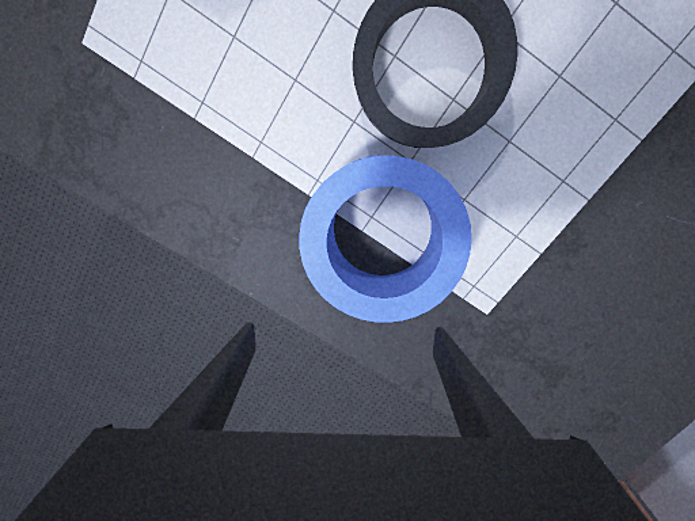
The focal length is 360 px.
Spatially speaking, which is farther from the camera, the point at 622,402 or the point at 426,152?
the point at 622,402

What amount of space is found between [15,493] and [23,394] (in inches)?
20.09

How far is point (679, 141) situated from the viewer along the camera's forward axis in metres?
0.251

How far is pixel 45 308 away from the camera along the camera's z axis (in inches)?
46.80

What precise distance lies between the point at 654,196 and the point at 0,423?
1.988 meters

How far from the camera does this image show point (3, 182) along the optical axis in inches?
42.16

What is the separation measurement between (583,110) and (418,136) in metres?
0.118

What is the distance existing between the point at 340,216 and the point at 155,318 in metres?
1.107

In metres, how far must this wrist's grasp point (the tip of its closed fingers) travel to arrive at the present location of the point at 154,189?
0.219

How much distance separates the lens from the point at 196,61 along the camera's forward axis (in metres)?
0.255

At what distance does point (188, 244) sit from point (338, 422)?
1.111 meters

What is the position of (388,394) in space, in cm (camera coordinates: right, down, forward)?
(13.8, 44.5, 119.6)

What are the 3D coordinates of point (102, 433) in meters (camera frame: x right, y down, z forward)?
(-0.053, 0.037, 0.077)

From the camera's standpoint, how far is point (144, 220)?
29.5 centimetres

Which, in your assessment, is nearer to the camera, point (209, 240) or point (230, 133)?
point (230, 133)

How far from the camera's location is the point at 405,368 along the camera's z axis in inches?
12.54

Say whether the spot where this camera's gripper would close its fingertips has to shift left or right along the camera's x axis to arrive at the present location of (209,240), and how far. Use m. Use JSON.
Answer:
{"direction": "left", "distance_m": 0.112}

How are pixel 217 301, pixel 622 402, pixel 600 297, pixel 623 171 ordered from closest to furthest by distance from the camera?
1. pixel 623 171
2. pixel 600 297
3. pixel 622 402
4. pixel 217 301

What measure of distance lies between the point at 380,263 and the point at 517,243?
10.7 cm

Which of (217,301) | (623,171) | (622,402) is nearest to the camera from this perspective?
(623,171)

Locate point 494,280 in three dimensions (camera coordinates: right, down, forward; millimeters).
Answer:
(118, 16, 287)

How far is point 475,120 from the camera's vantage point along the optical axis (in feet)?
0.762

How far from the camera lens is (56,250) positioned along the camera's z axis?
1.124 m

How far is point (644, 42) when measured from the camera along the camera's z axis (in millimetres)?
234

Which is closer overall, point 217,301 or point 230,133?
point 230,133

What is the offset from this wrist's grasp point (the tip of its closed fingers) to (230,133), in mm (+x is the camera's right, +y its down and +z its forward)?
(-86, -129, 110)

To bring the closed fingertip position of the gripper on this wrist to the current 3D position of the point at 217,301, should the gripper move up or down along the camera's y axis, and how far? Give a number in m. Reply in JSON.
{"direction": "down", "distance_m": 0.097}
